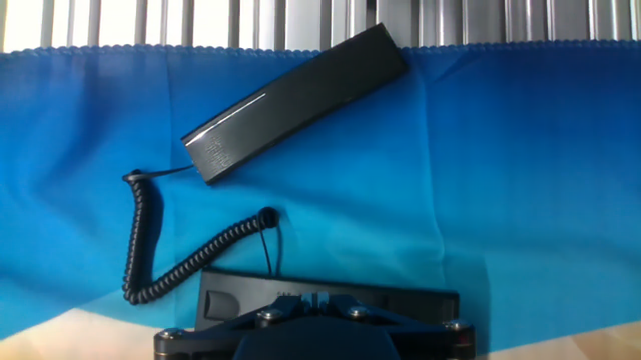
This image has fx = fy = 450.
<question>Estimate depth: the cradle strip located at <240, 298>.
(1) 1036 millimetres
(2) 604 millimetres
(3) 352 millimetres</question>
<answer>(3) 352 millimetres</answer>
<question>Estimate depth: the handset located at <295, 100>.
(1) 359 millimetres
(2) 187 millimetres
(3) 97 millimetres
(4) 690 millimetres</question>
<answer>(1) 359 millimetres</answer>
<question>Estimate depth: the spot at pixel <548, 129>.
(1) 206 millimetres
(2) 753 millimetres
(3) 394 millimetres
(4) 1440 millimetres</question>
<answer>(3) 394 millimetres</answer>
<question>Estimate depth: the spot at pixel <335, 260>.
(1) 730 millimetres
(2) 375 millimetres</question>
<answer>(2) 375 millimetres</answer>
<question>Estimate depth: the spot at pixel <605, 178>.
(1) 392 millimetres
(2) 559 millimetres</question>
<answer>(1) 392 millimetres</answer>
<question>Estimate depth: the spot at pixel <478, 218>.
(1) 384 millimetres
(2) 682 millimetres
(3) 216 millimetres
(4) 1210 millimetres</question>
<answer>(1) 384 millimetres</answer>
